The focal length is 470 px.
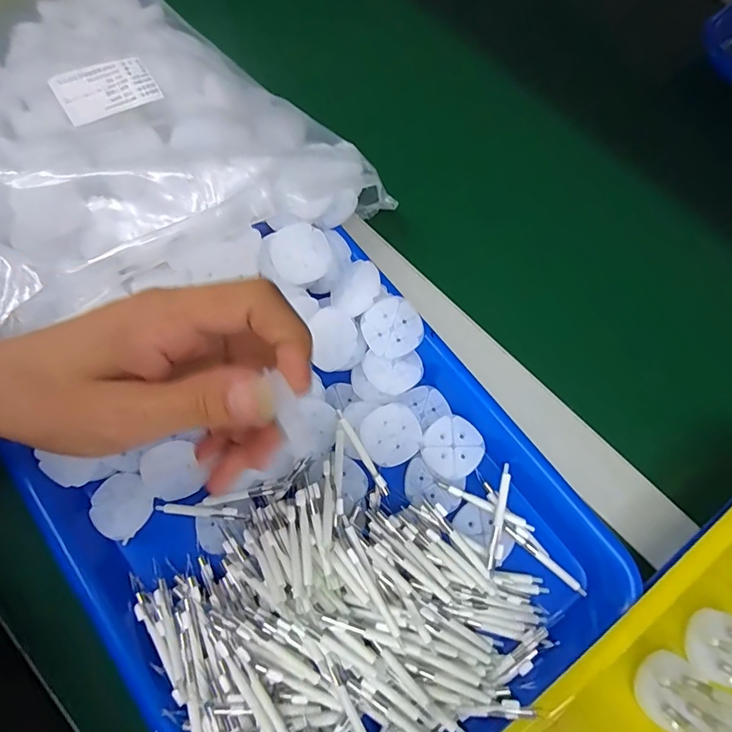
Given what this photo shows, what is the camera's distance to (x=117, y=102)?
0.307 metres

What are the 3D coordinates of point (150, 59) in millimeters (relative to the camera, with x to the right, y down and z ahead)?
(-155, -221, 338)

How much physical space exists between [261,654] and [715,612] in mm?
253

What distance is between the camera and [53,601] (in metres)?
0.301

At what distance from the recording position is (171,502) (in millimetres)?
283

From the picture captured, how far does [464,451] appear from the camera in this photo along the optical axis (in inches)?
11.20

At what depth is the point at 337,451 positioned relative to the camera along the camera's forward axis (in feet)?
0.910

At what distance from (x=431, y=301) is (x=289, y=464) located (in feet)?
0.532

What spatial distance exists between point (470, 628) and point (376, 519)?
0.258 feet

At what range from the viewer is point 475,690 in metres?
0.244

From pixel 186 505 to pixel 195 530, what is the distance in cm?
1.6

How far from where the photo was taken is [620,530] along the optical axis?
0.968 feet

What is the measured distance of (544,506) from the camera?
29.1 cm

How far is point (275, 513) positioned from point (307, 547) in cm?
3.0

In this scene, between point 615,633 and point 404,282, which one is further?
point 404,282

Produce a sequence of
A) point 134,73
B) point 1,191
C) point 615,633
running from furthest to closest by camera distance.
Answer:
point 134,73 > point 1,191 > point 615,633

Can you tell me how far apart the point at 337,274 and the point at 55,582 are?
26.9 centimetres

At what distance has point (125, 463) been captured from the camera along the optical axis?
285mm

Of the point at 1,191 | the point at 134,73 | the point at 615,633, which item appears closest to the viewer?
the point at 615,633

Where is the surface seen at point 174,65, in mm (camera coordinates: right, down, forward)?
(-140, -220, 343)

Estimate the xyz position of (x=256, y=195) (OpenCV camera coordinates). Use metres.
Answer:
(-0.059, -0.092, 0.253)

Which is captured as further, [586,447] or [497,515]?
[586,447]

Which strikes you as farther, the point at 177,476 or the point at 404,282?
the point at 404,282
